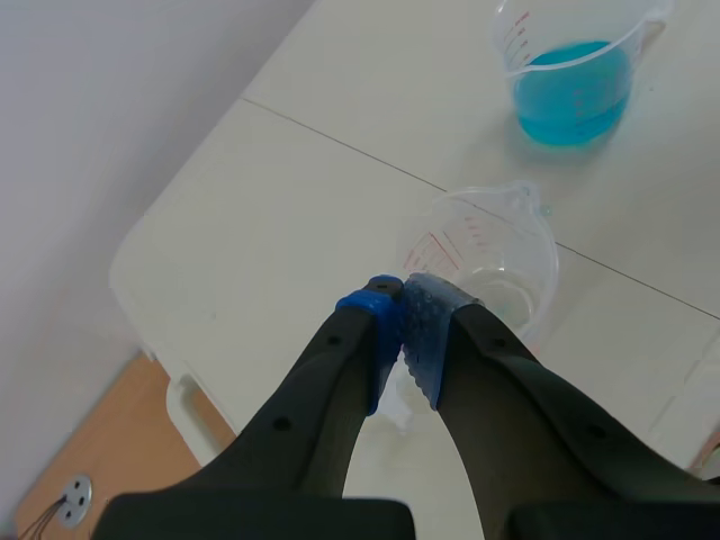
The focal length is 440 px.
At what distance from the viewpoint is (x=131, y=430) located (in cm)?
72.2

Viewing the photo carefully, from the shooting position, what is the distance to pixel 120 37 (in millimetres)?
548

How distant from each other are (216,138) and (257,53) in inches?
8.81

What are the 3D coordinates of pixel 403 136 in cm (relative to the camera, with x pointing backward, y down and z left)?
(-41.1, -13.2, -3.6)

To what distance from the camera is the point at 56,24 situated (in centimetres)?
50.0

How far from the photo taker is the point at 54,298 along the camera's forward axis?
63.8cm

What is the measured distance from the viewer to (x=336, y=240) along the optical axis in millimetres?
398

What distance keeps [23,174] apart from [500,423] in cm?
66.4

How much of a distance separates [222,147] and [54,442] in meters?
0.606

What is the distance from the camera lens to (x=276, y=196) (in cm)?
45.5

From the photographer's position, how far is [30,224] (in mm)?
574

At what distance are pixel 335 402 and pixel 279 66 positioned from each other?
55.9 centimetres

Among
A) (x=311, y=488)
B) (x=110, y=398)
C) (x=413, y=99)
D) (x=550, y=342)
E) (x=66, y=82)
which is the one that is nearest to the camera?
(x=311, y=488)

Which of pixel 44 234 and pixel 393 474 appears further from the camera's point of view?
pixel 44 234

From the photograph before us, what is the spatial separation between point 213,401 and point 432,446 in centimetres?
20.0

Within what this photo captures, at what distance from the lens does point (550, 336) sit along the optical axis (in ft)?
0.936

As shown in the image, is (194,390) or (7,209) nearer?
(194,390)

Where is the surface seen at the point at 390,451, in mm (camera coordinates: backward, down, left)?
(-301, 118, -18)

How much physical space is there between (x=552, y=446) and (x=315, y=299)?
328 mm

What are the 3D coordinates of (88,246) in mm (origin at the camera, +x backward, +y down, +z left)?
(-638, -46, 401)

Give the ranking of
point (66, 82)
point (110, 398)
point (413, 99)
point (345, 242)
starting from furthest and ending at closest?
point (110, 398)
point (66, 82)
point (413, 99)
point (345, 242)

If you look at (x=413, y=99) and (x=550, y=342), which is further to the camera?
(x=413, y=99)

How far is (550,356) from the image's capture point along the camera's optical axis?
28.1cm
